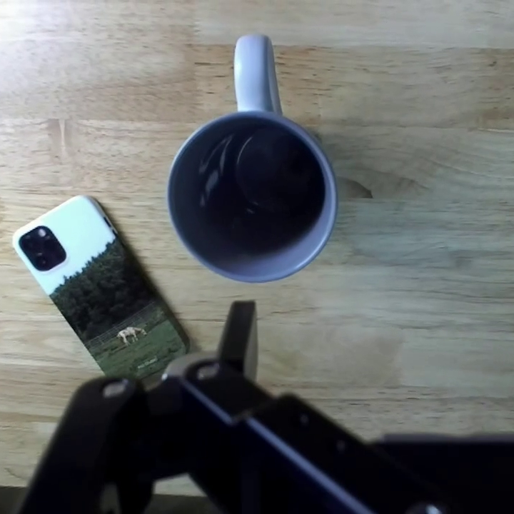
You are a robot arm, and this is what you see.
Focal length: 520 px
**Question:** Is the breadth of the handle seen at 255,76 smaller than 1 centimetre?
**Answer:** No

**Question:** Sanity check: how long is the handle seen at 255,76 really, in centimeters?
**Answer:** 4 centimetres

**Question:** Does the phone seen at 103,292 or the handle seen at 255,76 sit farther from the camera?
**Answer:** The phone

